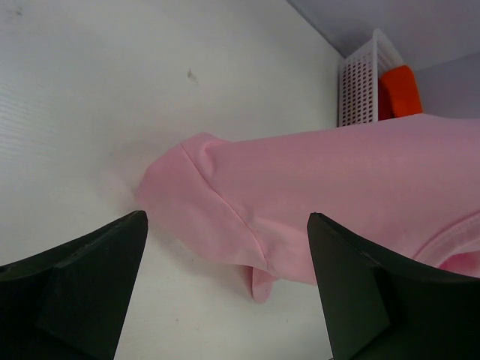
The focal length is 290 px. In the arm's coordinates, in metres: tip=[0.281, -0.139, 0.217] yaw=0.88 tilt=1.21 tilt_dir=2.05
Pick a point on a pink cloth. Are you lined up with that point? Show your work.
Pink cloth: at (397, 180)
Spot straight below the gripper: (87, 223)
Gap right in the image ~ 0.131 m
Gap up in the image ~ 0.030 m
Image right, in the arm's axes = (cos(yaw), sin(yaw)) = (cos(0.88), sin(0.88)) = (0.637, 0.771)
Image up, in the arm's axes = (-sin(yaw), cos(yaw)) = (-0.771, 0.637)
Move = gap right * image right + gap up * image up = 0.131 * (0.637, 0.771) + 0.030 * (-0.771, 0.637) = (0.060, 0.120) m
New position = tip + move = (0.281, -0.139) + (0.060, 0.120) = (0.341, -0.019) m
Distance to move = sqrt(0.060**2 + 0.120**2) = 0.134 m
Lined up (within 0.02 m)? 0.134 >= 0.02, so no
